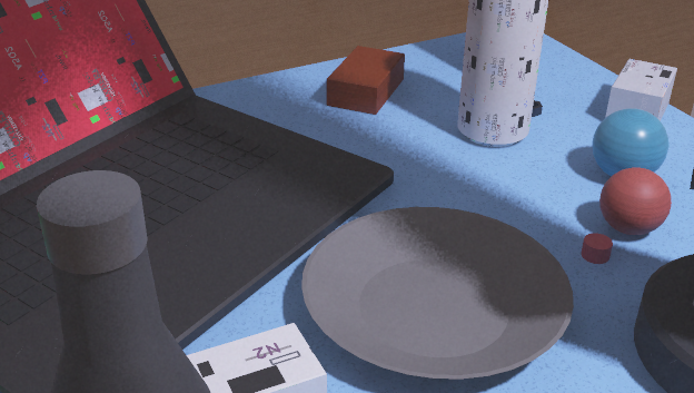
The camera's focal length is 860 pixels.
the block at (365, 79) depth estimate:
78 cm.
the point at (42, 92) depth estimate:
69 cm.
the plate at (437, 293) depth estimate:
57 cm.
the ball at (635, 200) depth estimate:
61 cm.
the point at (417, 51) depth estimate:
90 cm.
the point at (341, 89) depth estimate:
78 cm.
